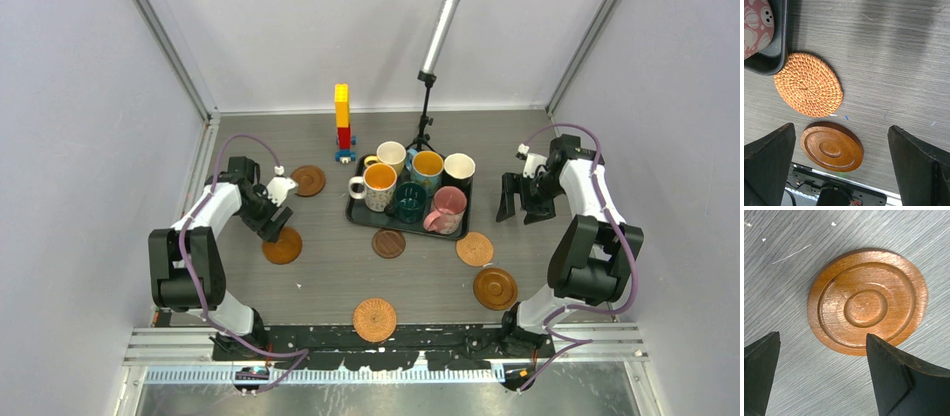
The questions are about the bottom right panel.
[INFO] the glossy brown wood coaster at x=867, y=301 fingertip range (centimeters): 5.5
